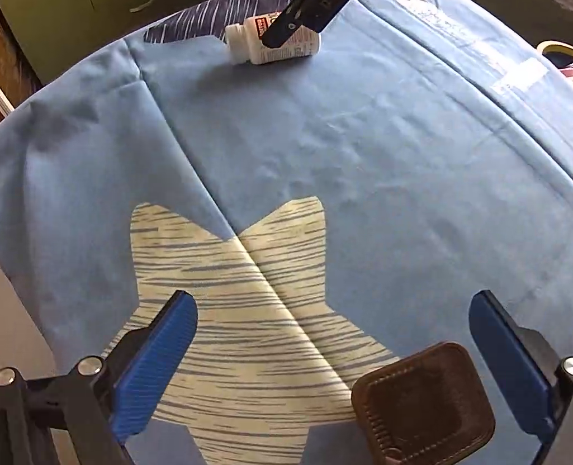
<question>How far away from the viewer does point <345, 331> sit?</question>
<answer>Maybe 204 mm.</answer>
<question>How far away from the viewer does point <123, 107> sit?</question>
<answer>Maybe 288 mm.</answer>
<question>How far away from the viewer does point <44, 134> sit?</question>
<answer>Maybe 280 mm.</answer>
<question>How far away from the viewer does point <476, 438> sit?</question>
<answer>Maybe 148 mm.</answer>
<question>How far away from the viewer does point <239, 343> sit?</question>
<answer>Maybe 206 mm.</answer>
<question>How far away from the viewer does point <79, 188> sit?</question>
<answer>Maybe 258 mm.</answer>
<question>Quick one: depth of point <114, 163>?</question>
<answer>It's roughly 265 mm from the lens.</answer>
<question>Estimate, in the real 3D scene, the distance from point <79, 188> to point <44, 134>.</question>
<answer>They're about 97 mm apart.</answer>
